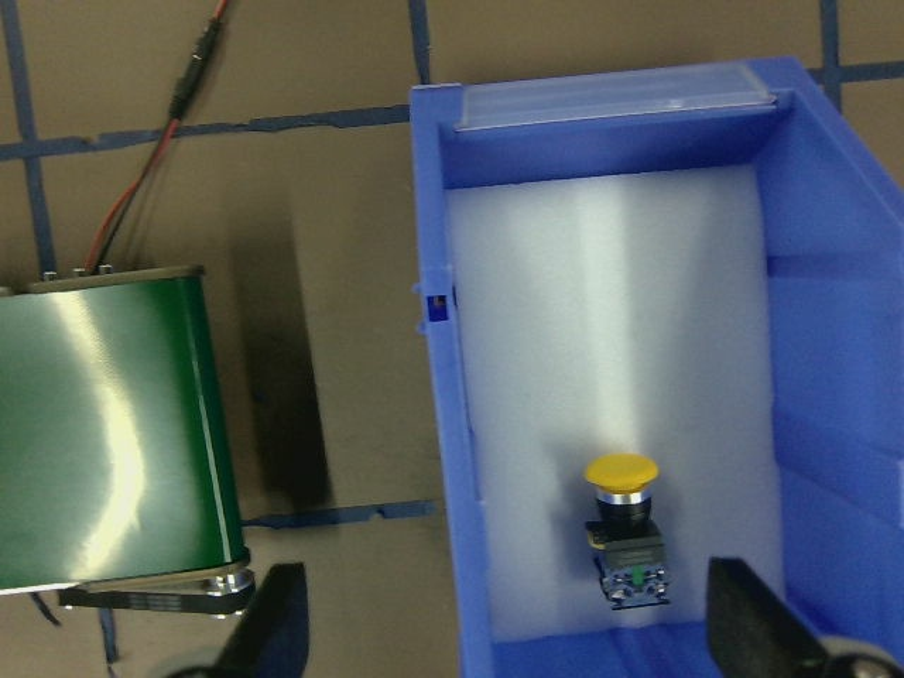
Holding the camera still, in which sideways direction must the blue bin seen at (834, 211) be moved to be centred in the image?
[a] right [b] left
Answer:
[b] left
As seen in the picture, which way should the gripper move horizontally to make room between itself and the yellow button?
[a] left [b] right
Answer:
[a] left
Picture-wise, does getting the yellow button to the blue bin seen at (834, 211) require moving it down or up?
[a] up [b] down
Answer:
[a] up
